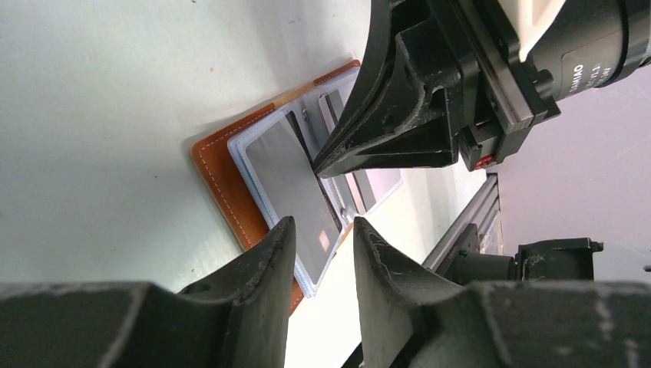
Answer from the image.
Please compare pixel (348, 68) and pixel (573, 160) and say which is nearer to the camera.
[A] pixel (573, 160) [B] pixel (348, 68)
B

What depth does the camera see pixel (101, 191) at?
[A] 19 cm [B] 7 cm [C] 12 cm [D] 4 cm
C

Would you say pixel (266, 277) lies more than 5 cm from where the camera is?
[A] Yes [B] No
A

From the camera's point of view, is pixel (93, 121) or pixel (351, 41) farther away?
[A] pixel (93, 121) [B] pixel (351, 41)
B

